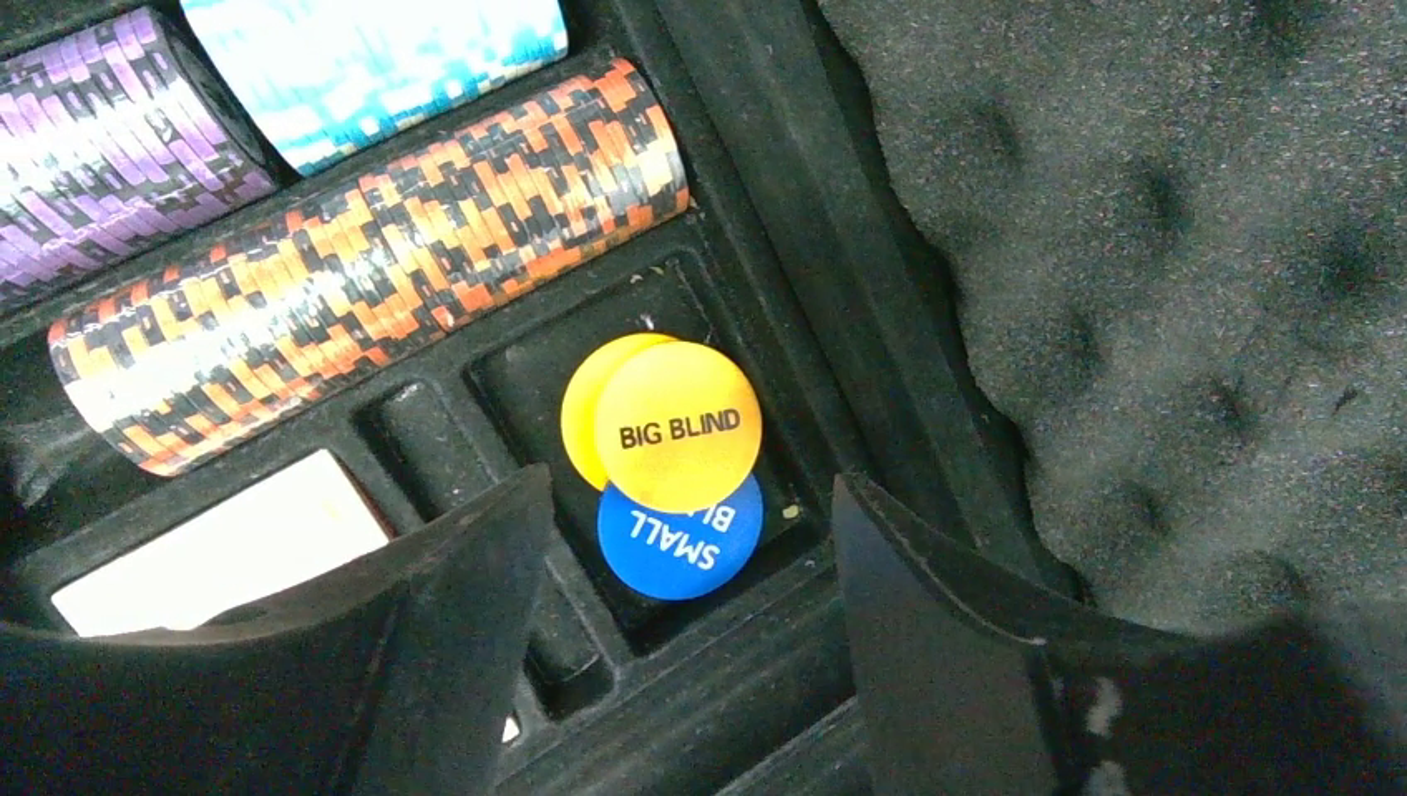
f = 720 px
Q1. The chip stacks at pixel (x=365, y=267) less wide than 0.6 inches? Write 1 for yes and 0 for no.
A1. 0

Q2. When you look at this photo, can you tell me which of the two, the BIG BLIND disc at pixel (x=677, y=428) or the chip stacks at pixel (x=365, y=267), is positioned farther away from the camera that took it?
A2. The BIG BLIND disc

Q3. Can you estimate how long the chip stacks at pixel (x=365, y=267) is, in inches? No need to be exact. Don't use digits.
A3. Five inches

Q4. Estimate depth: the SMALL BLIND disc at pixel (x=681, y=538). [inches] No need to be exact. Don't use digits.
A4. Eight inches

